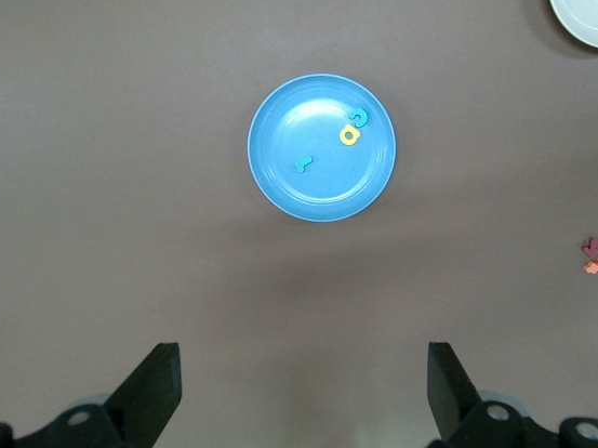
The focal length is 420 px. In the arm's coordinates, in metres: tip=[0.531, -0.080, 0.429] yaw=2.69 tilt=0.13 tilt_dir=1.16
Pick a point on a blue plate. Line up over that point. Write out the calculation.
Blue plate: at (322, 140)
Going straight down, the gripper lands at: (323, 173)
Error right in the image ~ 0.000 m
Error up in the image ~ 0.046 m
Image right, in the arm's axes = (cos(yaw), sin(yaw)) = (cos(2.69), sin(2.69)) = (-0.900, 0.436)
Image up, in the arm's axes = (-sin(yaw), cos(yaw)) = (-0.436, -0.900)
Move = error right * image right + error up * image up = 0.000 * (-0.900, 0.436) + 0.046 * (-0.436, -0.900) = (-0.020, -0.041) m
Goal = tip + move = (0.531, -0.080) + (-0.020, -0.041) = (0.511, -0.121) m
Distance to move = sqrt((-0.020)**2 + (-0.041)**2) = 0.046 m
Lined up before moving (within 0.02 m)? 0.046 >= 0.02, so no
